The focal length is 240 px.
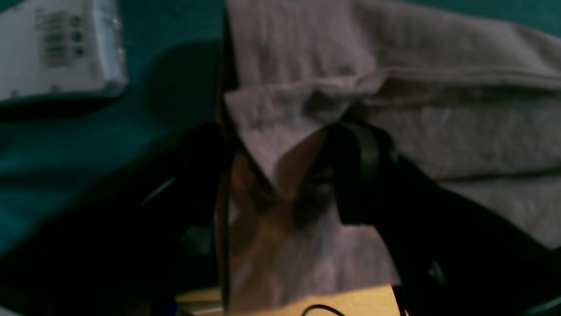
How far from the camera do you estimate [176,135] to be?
118 millimetres

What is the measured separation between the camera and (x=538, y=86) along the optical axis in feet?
0.344

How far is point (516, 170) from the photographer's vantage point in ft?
0.379

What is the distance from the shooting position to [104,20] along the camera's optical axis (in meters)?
0.099

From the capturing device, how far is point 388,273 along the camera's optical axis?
0.120 m

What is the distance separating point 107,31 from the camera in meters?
0.100

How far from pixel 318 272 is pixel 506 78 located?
0.123 metres

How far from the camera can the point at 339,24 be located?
0.103 m

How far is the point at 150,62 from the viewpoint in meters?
0.112

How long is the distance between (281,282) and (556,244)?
0.455 ft

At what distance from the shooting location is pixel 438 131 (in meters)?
0.112

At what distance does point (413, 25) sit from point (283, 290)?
0.445ft

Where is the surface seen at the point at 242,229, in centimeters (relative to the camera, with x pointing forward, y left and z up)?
(11.6, 2.1, -3.3)

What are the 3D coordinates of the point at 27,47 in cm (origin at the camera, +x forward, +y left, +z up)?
(9.8, 10.8, 4.8)

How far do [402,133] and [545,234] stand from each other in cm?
9.0

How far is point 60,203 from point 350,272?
0.156m

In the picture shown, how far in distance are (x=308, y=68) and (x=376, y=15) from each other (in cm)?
3.7

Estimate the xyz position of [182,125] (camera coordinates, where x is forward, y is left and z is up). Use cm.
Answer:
(11.7, 5.0, 1.7)
